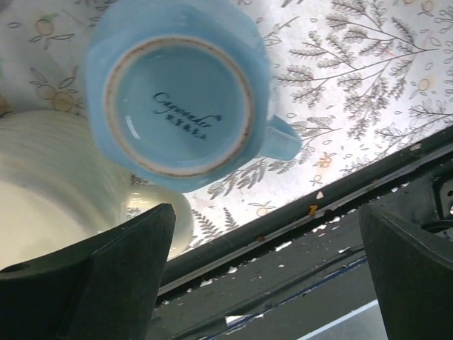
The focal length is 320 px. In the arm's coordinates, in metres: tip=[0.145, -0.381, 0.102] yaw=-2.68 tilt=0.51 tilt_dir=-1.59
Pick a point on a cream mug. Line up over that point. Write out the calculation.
Cream mug: pixel (46, 195)
Going straight down, the gripper lands at: (238, 141)
Gap right in the image ≈ -0.092 m
Gap up in the image ≈ 0.013 m, ignoring height (the point only appears below the landing spot because of the viewpoint)
Image right, in the arm's axes = (cos(yaw), sin(yaw)) = (cos(-2.68), sin(-2.68)) = (-0.895, -0.445)
Image up, in the arm's axes = (-sin(yaw), cos(yaw)) = (0.445, -0.895)
Move = gap right * image right + gap up * image up = -0.092 * (-0.895, -0.445) + 0.013 * (0.445, -0.895) = (0.088, 0.029) m
New position = tip + move = (0.145, -0.381) + (0.088, 0.029) = (0.233, -0.352) m
Distance to move = sqrt(0.088^2 + 0.029^2) = 0.093 m
Lined up already (within 0.02 m)? 0.093 >= 0.02, so no
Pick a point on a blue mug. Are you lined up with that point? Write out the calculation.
Blue mug: pixel (183, 119)
Going straight down, the gripper lands at: (238, 141)
Gap right in the image ≈ -0.034 m
Gap up in the image ≈ 0.049 m
Image right, in the arm's axes = (cos(yaw), sin(yaw)) = (cos(-2.68), sin(-2.68)) = (-0.895, -0.445)
Image up, in the arm's axes = (-sin(yaw), cos(yaw)) = (0.445, -0.895)
Move = gap right * image right + gap up * image up = -0.034 * (-0.895, -0.445) + 0.049 * (0.445, -0.895) = (0.052, -0.029) m
New position = tip + move = (0.145, -0.381) + (0.052, -0.029) = (0.197, -0.410) m
Distance to move = sqrt(0.052^2 + (-0.029)^2) = 0.060 m
Lined up (within 0.02 m)? 0.060 >= 0.02, so no
